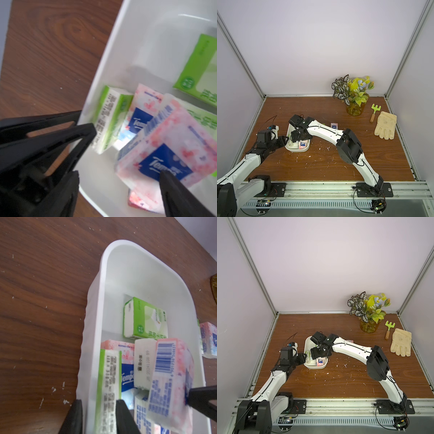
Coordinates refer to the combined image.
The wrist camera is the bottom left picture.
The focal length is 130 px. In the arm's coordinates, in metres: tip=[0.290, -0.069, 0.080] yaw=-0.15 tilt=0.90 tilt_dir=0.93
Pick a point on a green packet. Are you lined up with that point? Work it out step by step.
Green packet: at (144, 318)
Going straight down, the gripper lands at: (99, 400)
Error right in the image ≈ 0.086 m
Error up in the image ≈ 0.088 m
Image right, in the arm's axes = (cos(yaw), sin(yaw)) = (cos(-0.15), sin(-0.15)) = (0.989, -0.149)
Image up, in the arm's axes = (-sin(yaw), cos(yaw)) = (0.149, 0.989)
Move = error right × image right + error up × image up = 0.086 × (0.989, -0.149) + 0.088 × (0.149, 0.989) = (0.098, 0.074) m
Target = tip + move = (0.290, -0.069) + (0.098, 0.074) = (0.388, 0.005) m
Distance to move = √(0.098² + 0.074²) = 0.123 m
Lined up (within 0.02 m)? 0.123 ≥ 0.02, so no
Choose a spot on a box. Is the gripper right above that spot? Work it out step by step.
Box: at (136, 272)
Going straight down, the gripper lands at: (99, 400)
Error right in the image ≈ 0.063 m
Error up in the image ≈ 0.144 m
Image right, in the arm's axes = (cos(yaw), sin(yaw)) = (cos(-0.15), sin(-0.15)) = (0.989, -0.149)
Image up, in the arm's axes = (-sin(yaw), cos(yaw)) = (0.149, 0.989)
Move = error right × image right + error up × image up = 0.063 × (0.989, -0.149) + 0.144 × (0.149, 0.989) = (0.084, 0.133) m
Target = tip + move = (0.290, -0.069) + (0.084, 0.133) = (0.374, 0.064) m
Distance to move = √(0.084² + 0.133²) = 0.157 m
Lined up (within 0.02 m)? 0.157 ≥ 0.02, so no
